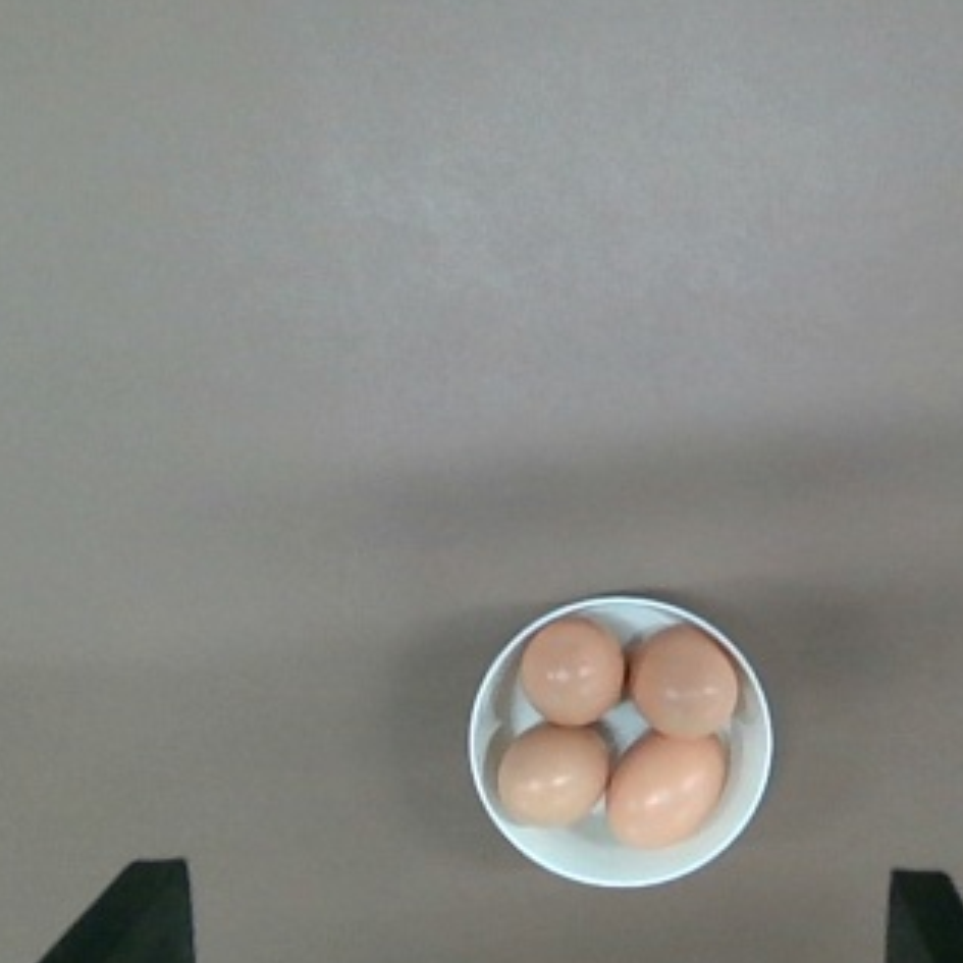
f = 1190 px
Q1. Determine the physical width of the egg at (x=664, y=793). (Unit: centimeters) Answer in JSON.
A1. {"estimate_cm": 4.4}

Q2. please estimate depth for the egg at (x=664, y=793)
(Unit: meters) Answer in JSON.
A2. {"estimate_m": 0.467}

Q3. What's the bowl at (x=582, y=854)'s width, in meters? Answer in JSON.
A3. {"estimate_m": 0.122}

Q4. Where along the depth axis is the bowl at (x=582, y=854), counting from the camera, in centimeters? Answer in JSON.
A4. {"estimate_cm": 48.3}

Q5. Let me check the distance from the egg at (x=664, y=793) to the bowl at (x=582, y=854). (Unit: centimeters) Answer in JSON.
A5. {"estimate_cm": 4.7}

